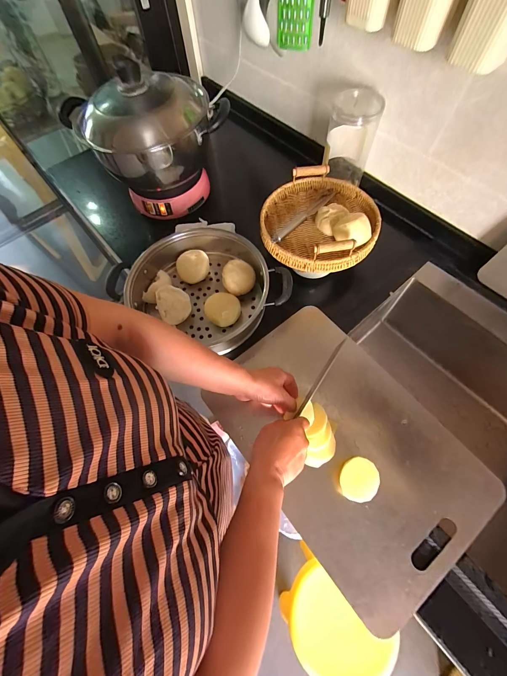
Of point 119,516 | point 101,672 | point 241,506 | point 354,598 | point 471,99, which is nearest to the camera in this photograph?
point 101,672

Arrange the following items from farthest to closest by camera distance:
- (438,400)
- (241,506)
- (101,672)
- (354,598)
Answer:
(438,400) → (354,598) → (241,506) → (101,672)

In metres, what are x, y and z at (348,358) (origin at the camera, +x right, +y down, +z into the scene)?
(0.179, 0.039, 0.516)

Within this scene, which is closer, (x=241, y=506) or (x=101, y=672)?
(x=101, y=672)

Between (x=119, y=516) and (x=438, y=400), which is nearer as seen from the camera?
(x=119, y=516)

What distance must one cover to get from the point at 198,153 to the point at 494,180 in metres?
0.599

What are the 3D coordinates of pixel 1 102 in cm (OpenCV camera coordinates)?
(-78.2, -73.3, 85.0)

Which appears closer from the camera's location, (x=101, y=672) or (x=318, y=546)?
(x=101, y=672)

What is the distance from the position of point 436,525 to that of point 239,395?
0.354m

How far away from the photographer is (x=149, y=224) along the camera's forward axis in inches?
40.67

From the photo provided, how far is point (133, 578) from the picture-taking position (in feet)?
0.534

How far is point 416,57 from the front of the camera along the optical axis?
47.5 centimetres

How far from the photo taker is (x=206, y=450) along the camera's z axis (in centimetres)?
34.9

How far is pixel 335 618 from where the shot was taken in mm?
730

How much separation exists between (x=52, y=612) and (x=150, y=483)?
7.8 centimetres

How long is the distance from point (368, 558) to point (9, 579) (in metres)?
0.453

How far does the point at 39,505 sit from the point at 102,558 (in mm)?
48

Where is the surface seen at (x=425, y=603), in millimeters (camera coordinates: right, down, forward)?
(237, 367, 378)

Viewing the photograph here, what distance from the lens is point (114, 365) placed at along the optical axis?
23.1cm

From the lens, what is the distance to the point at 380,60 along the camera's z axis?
1.709 feet

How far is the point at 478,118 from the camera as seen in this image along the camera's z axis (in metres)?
0.457

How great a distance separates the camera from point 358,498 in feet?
1.333

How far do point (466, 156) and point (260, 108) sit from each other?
57.5cm
